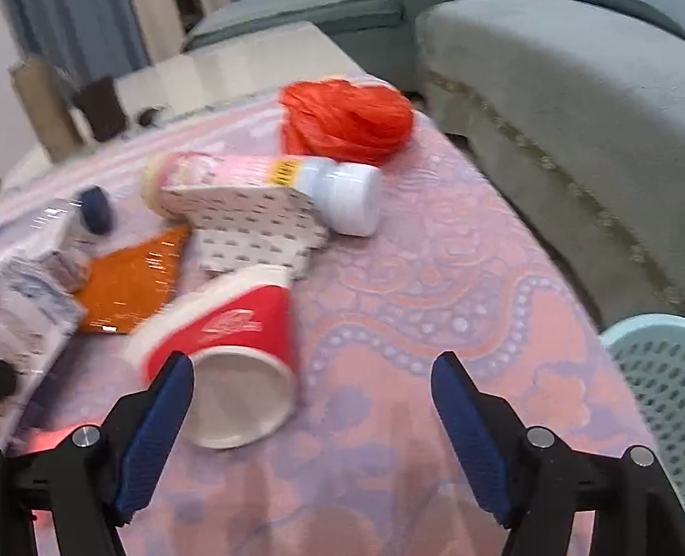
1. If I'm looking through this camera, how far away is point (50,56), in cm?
153.9 cm.
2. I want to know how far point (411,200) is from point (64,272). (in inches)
9.5 in.
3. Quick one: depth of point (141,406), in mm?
81 mm.
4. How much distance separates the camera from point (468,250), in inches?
8.0 in.
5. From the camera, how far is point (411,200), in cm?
24.1 cm.
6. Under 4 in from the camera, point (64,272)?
No.
